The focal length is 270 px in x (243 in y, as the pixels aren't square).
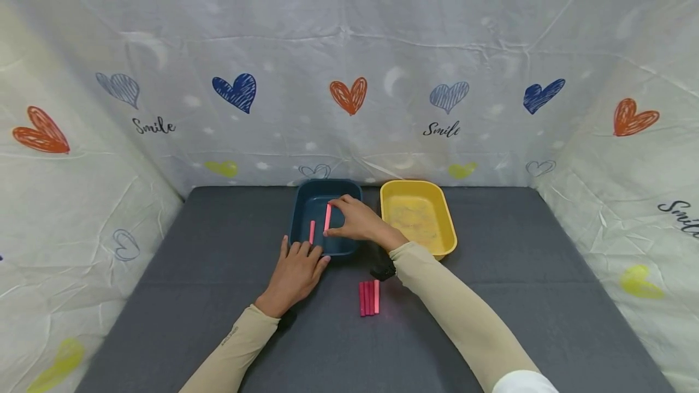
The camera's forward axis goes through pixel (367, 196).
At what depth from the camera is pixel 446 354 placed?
495mm

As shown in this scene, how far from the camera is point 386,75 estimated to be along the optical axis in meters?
0.508

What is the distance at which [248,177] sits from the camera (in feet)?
2.324

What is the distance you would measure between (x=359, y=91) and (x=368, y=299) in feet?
1.503

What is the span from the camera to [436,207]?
2.324ft

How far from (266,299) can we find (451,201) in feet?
1.791

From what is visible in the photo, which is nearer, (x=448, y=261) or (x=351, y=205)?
(x=351, y=205)

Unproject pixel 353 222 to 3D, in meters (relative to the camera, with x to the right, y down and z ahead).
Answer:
(-0.028, 0.057, 0.523)

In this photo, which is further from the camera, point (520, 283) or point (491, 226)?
point (491, 226)

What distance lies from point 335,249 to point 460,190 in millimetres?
425

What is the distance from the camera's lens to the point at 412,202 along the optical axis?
0.733 meters

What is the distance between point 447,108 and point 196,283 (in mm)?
654

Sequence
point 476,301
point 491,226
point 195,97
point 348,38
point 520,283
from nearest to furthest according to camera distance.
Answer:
1. point 476,301
2. point 348,38
3. point 195,97
4. point 520,283
5. point 491,226

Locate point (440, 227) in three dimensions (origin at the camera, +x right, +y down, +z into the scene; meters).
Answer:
(0.181, 0.085, 0.675)

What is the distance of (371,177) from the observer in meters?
0.719

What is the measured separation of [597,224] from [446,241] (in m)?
0.352

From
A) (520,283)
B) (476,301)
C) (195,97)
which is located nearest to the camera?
(476,301)

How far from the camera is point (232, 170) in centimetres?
67.7

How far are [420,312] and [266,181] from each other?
522 millimetres

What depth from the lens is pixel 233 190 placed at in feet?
2.486

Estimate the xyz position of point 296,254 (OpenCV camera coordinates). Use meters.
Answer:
(-0.142, 0.127, 0.535)

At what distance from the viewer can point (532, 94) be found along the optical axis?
0.566 m

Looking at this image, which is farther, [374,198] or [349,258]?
[374,198]
